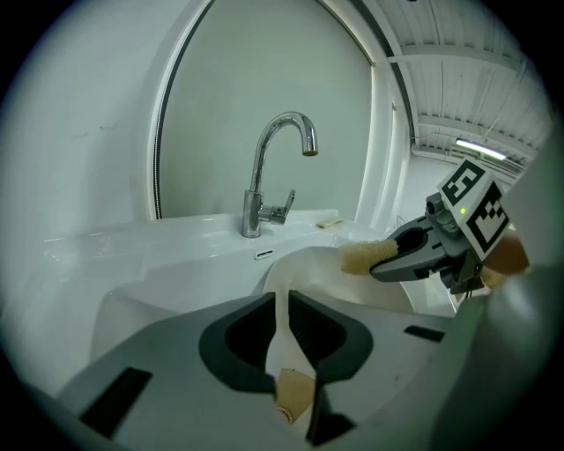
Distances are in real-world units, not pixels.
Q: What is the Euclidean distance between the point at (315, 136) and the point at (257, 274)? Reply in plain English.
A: Just about 11.0 in.
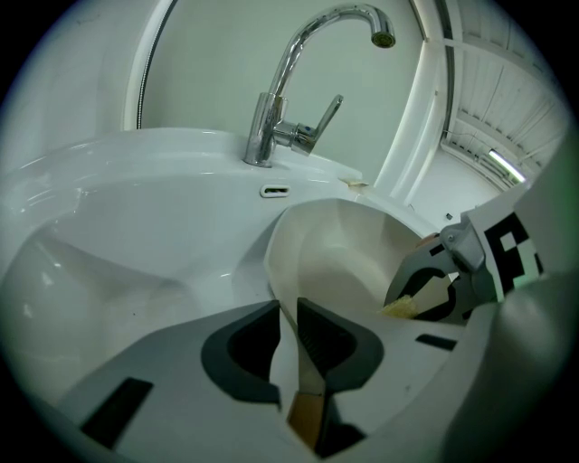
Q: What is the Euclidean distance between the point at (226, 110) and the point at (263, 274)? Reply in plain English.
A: Just about 15.4 in.
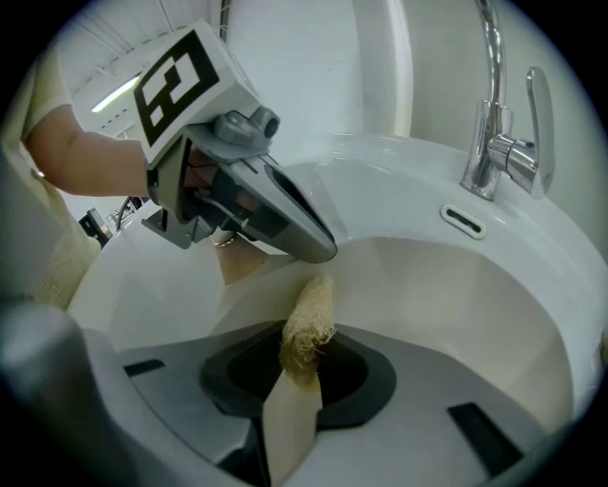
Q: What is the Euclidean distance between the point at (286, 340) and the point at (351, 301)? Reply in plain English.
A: Just about 3.8 in.
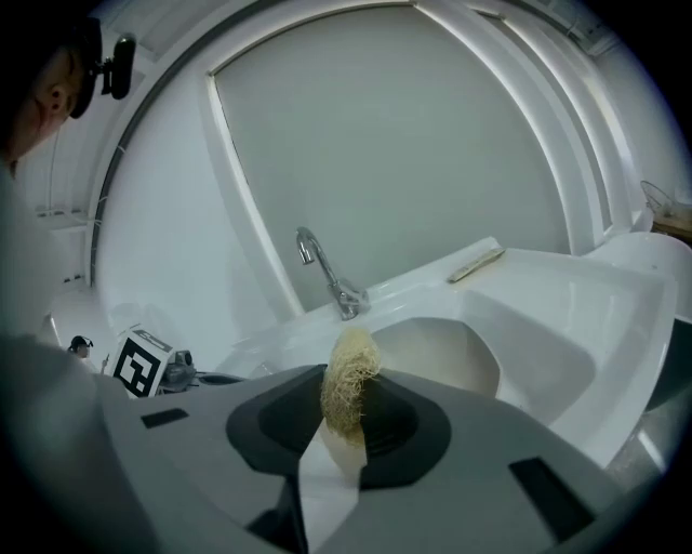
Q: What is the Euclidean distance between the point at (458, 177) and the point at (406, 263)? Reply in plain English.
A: Just about 16.4 in.
